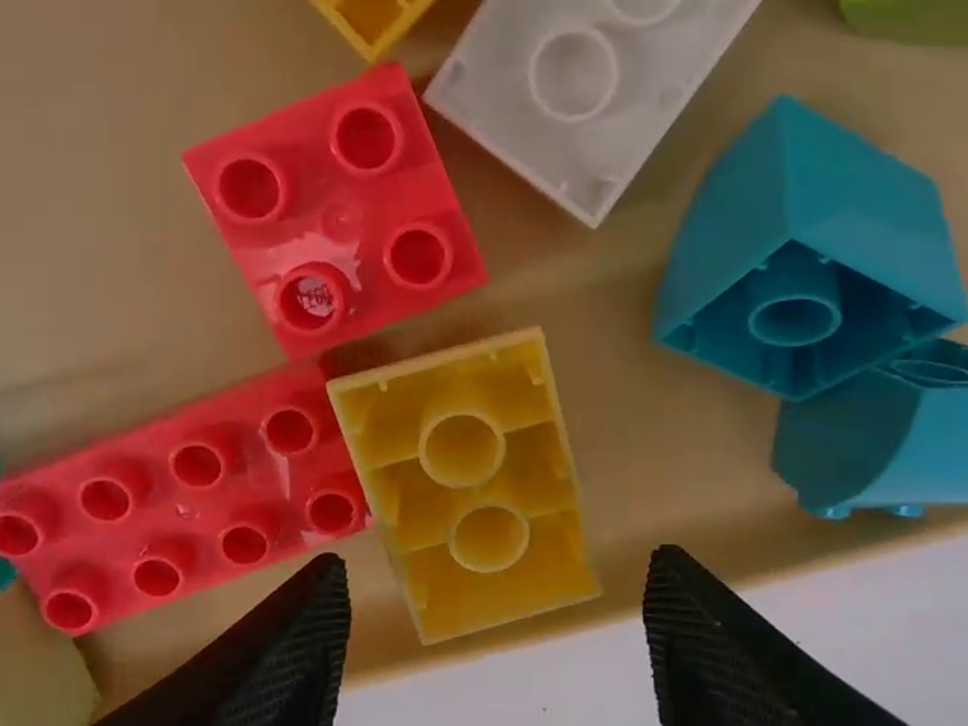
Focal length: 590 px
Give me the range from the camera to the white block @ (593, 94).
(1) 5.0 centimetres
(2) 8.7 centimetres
2
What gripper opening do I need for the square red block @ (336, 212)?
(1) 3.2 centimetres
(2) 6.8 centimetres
1
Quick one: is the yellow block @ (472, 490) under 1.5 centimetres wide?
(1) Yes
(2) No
2
